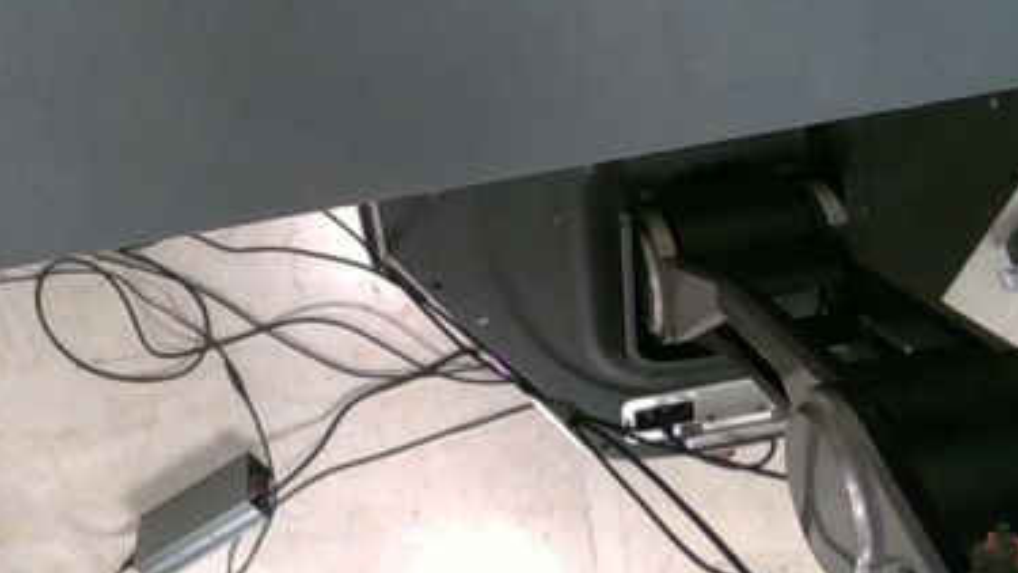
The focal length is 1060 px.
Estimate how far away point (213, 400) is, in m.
1.526
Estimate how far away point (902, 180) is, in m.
0.960
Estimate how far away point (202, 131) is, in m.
0.273
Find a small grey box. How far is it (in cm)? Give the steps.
Pixel: (223, 503)
Endpoints: (134, 555), (266, 480)
Apparent span = √((266 − 134)² + (555 − 480)²) = 152 px
Real span ≈ 23.9 cm
Distance = focal length × real span ÷ apparent span = 1060 × 23.9 ÷ 152 = 166.7 cm
